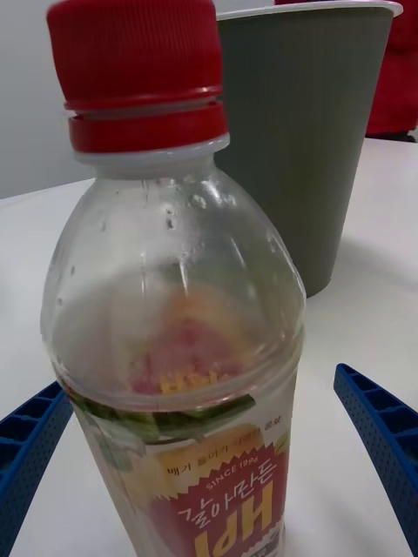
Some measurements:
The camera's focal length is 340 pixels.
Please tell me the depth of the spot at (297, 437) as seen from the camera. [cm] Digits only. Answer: 21.5
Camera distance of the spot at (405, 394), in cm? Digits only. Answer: 23.4
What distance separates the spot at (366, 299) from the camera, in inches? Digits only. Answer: 13.0
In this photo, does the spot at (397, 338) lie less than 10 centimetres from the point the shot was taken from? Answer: nope
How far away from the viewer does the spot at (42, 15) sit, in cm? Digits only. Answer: 69.4
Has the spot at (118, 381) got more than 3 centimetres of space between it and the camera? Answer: yep
